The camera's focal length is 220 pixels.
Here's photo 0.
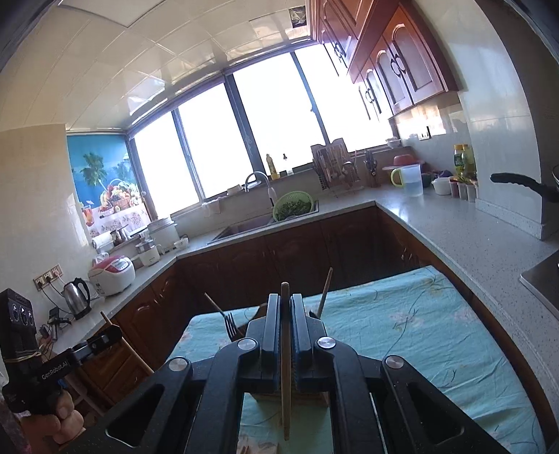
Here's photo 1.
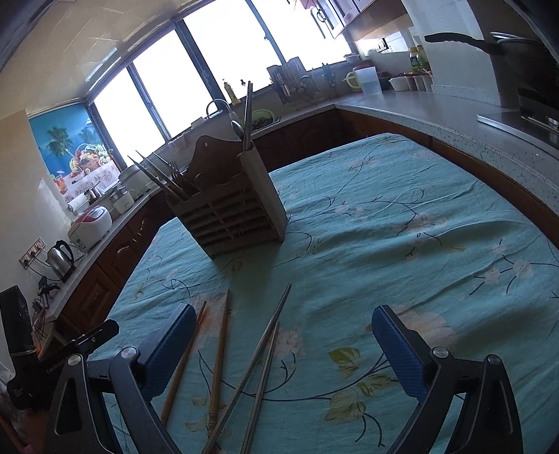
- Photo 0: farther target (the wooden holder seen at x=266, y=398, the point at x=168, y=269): The point at x=168, y=269.
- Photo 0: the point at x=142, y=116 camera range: 182cm.
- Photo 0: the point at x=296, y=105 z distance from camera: 179cm.
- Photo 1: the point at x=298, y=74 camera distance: 147cm.
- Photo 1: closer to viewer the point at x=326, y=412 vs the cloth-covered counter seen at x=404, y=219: The point at x=326, y=412.
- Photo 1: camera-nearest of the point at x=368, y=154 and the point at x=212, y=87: The point at x=368, y=154.
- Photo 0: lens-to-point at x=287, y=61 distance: 163cm.
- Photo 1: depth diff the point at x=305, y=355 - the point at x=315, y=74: -132cm.
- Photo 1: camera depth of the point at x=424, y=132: 35cm.
